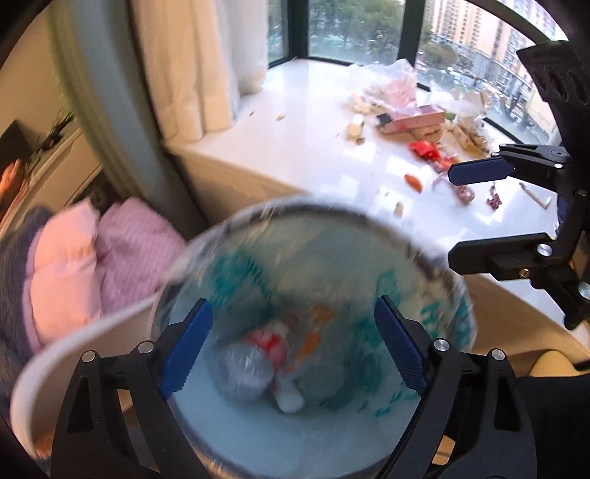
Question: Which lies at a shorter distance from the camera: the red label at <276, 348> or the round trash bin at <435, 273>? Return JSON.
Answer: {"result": "round trash bin"}

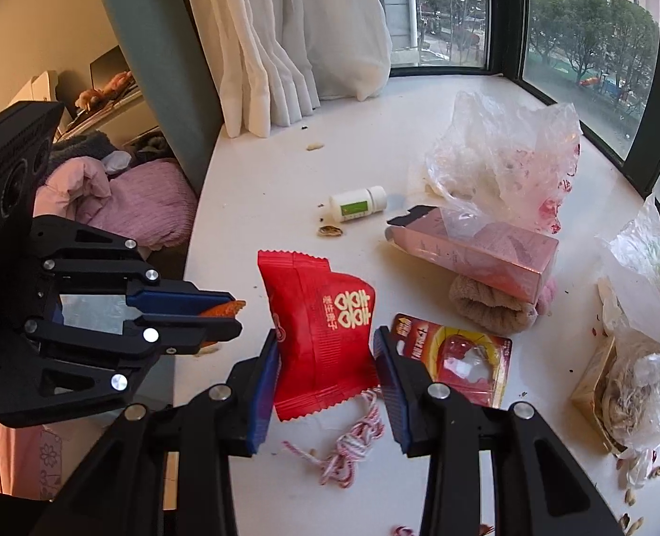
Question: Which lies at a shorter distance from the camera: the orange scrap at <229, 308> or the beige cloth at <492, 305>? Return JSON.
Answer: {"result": "orange scrap"}

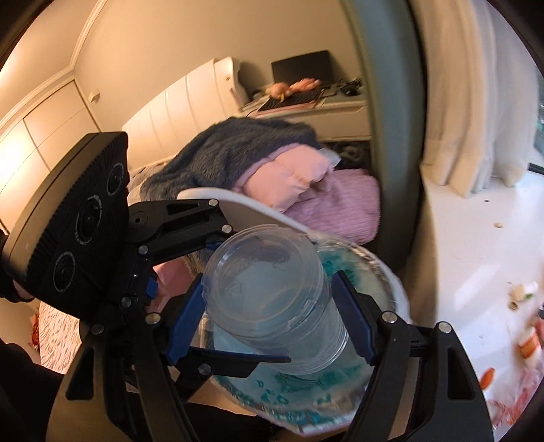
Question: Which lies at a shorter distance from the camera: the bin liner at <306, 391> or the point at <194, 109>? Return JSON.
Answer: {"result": "bin liner at <306, 391>"}

